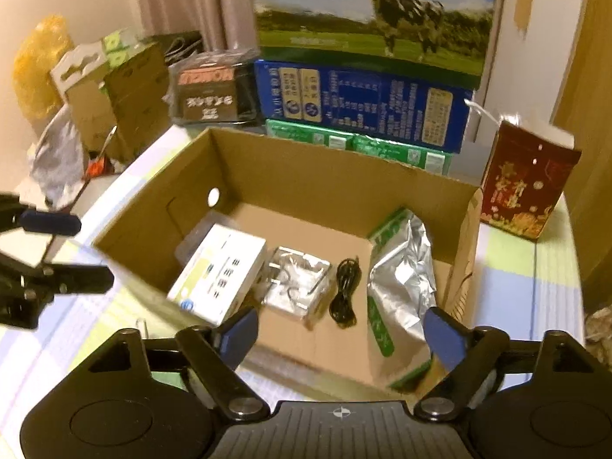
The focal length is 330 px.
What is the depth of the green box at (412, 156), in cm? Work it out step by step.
Actual size ~ 12.9 cm
Opposite edges: (353, 143), (450, 165)
Size in the image = sqrt((450 - 353)**2 + (165 - 143)**2) = 99 px
Distance from the camera = focal length * actual size / size in the image = 330 * 12.9 / 99 = 43.0 cm
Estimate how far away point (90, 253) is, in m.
0.409
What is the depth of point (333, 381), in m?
0.197
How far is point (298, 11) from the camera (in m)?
0.307
